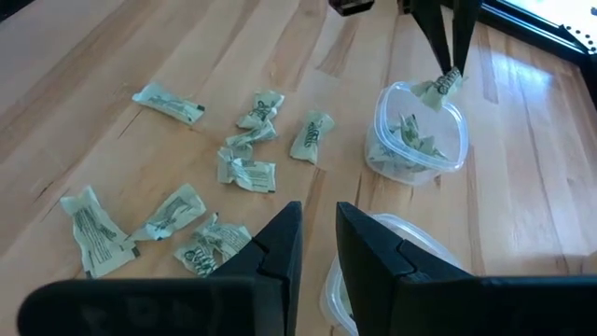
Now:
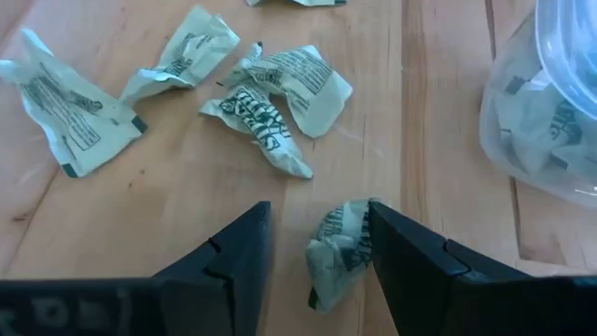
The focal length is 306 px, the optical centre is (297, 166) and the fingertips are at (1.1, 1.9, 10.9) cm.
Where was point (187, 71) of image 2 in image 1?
[172, 224]
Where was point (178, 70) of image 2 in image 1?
[166, 224]
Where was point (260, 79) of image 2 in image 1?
[210, 242]
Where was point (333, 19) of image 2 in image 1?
[265, 200]
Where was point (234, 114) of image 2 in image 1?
[191, 261]
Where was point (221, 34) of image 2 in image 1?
[196, 206]
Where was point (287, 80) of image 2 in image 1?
[225, 246]
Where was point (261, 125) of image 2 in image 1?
[204, 272]
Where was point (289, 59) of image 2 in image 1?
[229, 235]
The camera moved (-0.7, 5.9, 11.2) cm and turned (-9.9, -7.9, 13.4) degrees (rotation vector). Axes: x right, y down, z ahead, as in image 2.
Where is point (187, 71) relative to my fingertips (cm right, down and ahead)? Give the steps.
In image 1: (172, 224)
Lens distortion: small
With the camera's turn undone = (172, 224) rotated by (9.9, 7.9, -13.4) degrees = (230, 190)
Shift in y = 190 - 71 = 119 px
Pixels from centre = 190 - 166 = 24 px
Depth = (focal length × move down - pixels from centre × move ahead) / shift = (306 × 5.9 - 24 × 11.2) / 119 = (1805.4 - 268.8) / 119 = 1536.6 / 119 = 12.9 cm
Right of the camera = (x - centre x) × depth / focal length = (187 - 297) × 12.9 / 306 = -4.6 cm
Down from the camera = (y - centre y) × depth / focal length = (71 - 166) × 12.9 / 306 = -4.0 cm
Offset = (right, down, depth) - fingertips = (-4.6, -4.0, 12.9) - (1.1, 1.9, 10.9) = (-5.7, -5.9, 2.0) cm
Between the fingers? no
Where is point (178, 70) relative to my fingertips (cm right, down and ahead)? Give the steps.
In image 1: (166, 224)
Lens distortion: small
With the camera's turn undone = (166, 224) rotated by (9.9, 7.9, -13.4) degrees = (225, 191)
Shift in y = 191 - 70 = 121 px
Pixels from centre = 191 - 166 = 25 px
Depth = (focal length × move down - pixels from centre × move ahead) / shift = (306 × 5.9 - 25 × 11.2) / 121 = (1805.4 - 280) / 121 = 1525.4 / 121 = 12.6 cm
Right of the camera = (x - centre x) × depth / focal length = (178 - 297) × 12.6 / 306 = -4.9 cm
Down from the camera = (y - centre y) × depth / focal length = (70 - 166) × 12.6 / 306 = -4.0 cm
Offset = (right, down, depth) - fingertips = (-4.9, -4.0, 12.6) - (1.1, 1.9, 10.9) = (-6.0, -5.9, 1.7) cm
Between the fingers? no
